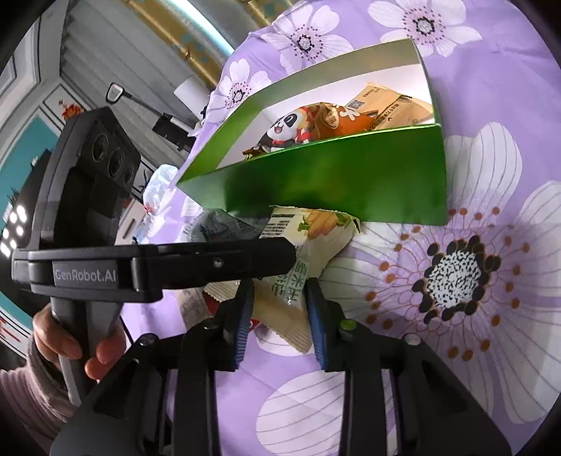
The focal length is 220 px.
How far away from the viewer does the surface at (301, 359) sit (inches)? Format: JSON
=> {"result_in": 4.4}
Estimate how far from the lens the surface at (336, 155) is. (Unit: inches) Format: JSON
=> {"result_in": 3.9}
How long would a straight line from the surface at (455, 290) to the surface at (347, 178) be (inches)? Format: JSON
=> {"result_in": 3.3}
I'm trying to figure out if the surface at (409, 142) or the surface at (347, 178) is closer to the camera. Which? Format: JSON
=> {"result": "surface at (409, 142)"}
